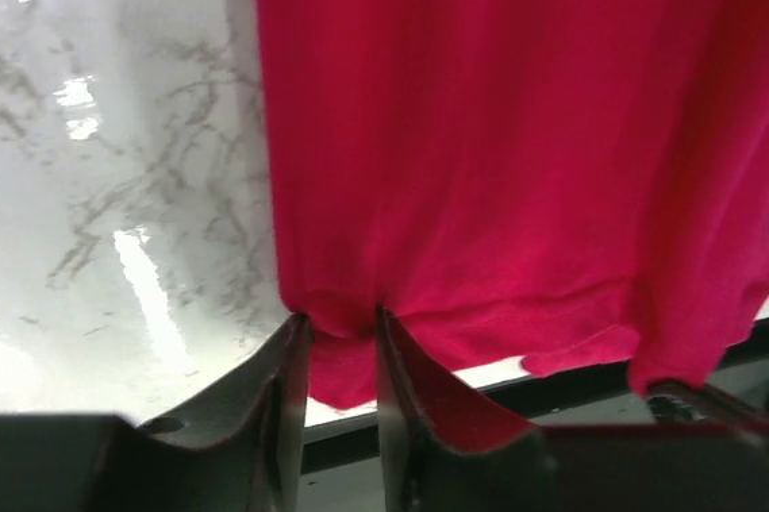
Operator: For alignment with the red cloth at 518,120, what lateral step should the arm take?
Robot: right: 1.6 inches
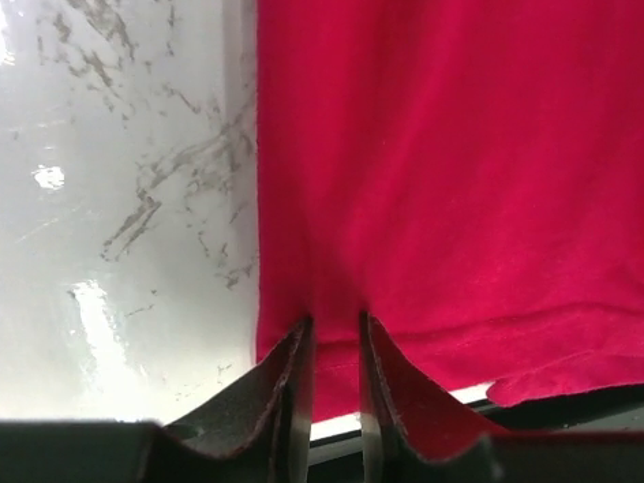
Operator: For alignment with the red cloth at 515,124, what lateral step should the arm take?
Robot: right: 1.7 inches
